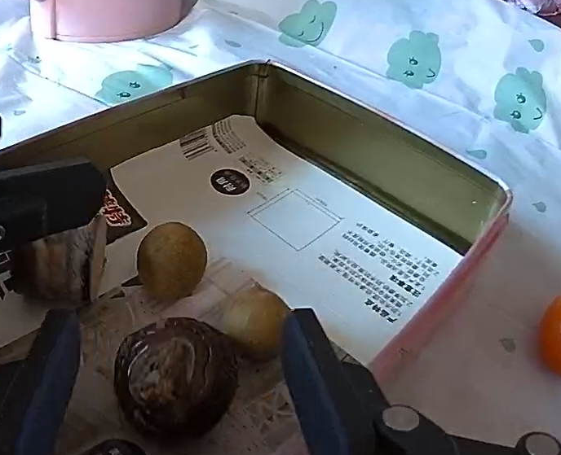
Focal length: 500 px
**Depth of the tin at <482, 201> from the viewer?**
Roughly 20.5 cm

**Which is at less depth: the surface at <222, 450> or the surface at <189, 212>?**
The surface at <222, 450>

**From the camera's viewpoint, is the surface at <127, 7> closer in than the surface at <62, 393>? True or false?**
False

